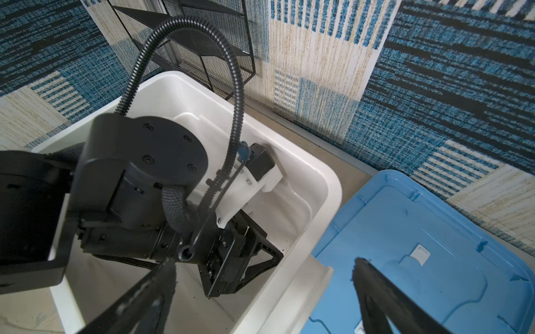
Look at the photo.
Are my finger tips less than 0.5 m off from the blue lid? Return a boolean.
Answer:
True
